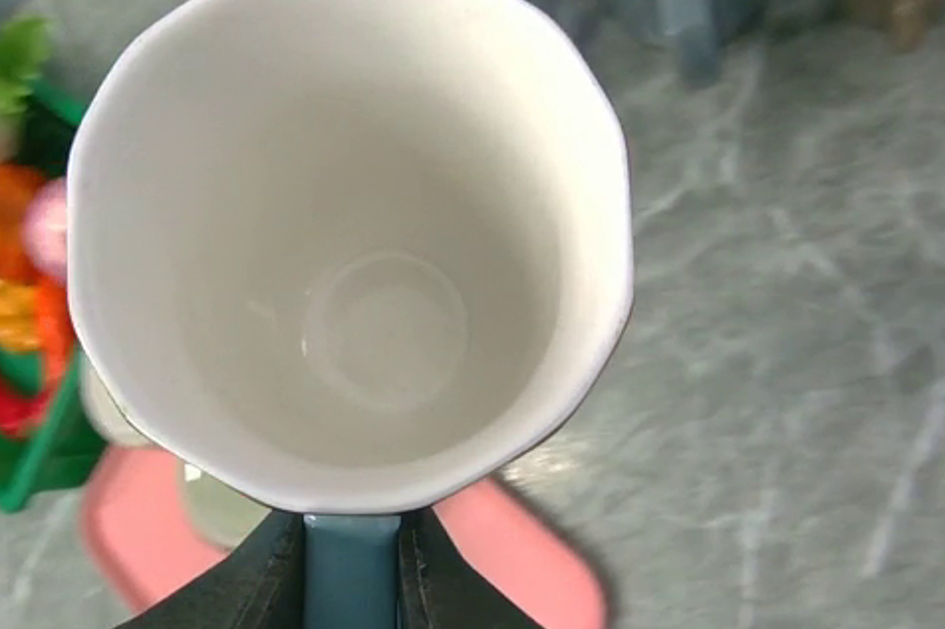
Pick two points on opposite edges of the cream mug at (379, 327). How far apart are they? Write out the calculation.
Real size ≈ 8.1 cm
Edge pixels: (76, 142), (550, 432)
Size in the image = √((550 - 76)² + (432 - 142)²) = 556 px
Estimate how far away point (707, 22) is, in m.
0.264
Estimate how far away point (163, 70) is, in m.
0.118
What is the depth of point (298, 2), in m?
0.117
